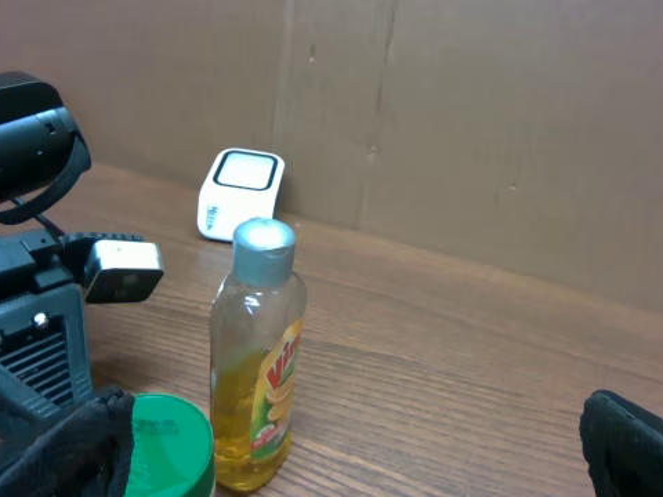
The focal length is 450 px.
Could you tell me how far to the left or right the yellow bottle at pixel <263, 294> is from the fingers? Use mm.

Around 53 millimeters left.

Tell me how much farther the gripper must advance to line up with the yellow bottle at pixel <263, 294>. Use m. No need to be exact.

About 0.12 meters, forward only.

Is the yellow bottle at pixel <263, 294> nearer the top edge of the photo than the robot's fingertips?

Yes.

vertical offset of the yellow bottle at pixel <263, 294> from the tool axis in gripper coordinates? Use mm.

It's 43 millimeters down in the gripper's frame.

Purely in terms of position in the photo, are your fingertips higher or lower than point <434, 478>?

In the photo, the fingertips appear higher than point <434, 478>.

